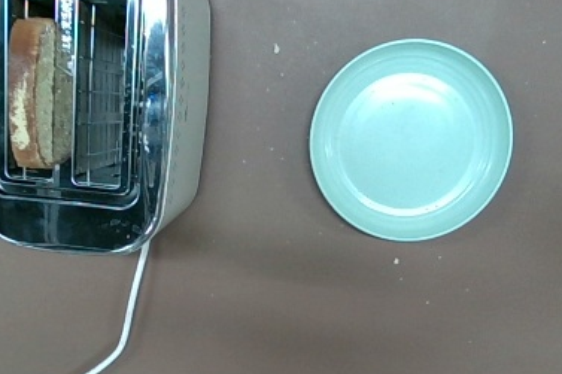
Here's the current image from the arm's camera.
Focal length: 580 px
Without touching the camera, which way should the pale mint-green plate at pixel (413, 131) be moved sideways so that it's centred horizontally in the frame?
left
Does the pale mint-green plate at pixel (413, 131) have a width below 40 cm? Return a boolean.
True
